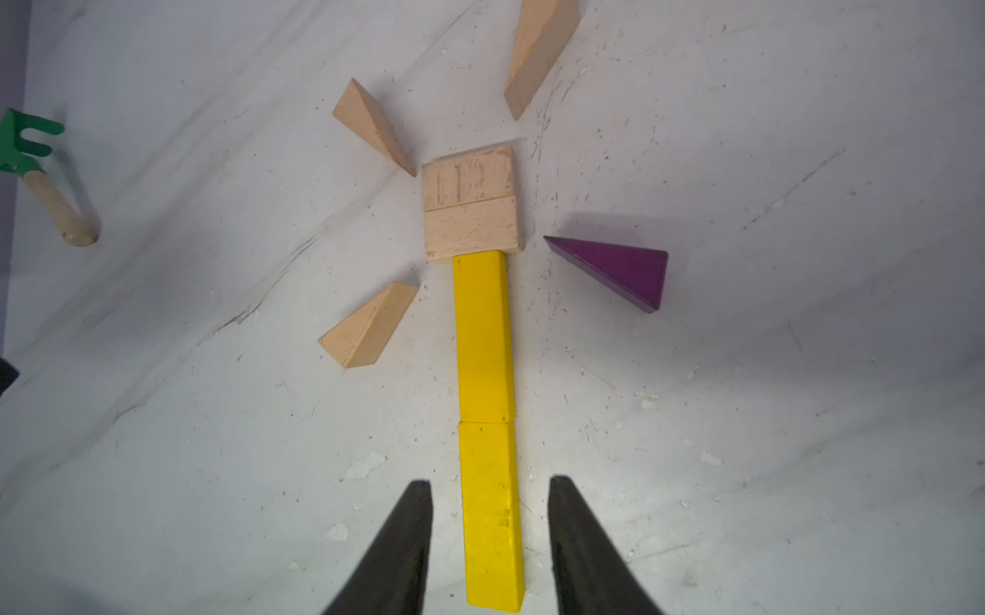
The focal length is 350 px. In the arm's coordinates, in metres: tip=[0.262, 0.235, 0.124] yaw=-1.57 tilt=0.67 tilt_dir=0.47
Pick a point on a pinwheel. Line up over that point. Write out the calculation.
Pinwheel: at (480, 319)
Going straight down, the gripper lands at: (553, 420)
Offset right in the image: about -0.041 m
Offset up in the image: about 0.055 m
Image right, in the arm's axes = (cos(yaw), sin(yaw)) = (cos(-1.57), sin(-1.57)) = (0.001, -1.000)
Image up, in the arm's axes = (-sin(yaw), cos(yaw)) = (1.000, 0.001)
Move = offset right * image right + offset up * image up = -0.041 * (0.001, -1.000) + 0.055 * (1.000, 0.001) = (0.055, 0.041) m
Target = tip + move = (0.262, 0.235) + (0.055, 0.041) = (0.317, 0.276) m
Length of the move = sqrt(0.055^2 + 0.041^2) = 0.069 m
Lined up before moving (within 0.02 m)? 0.069 >= 0.02, so no
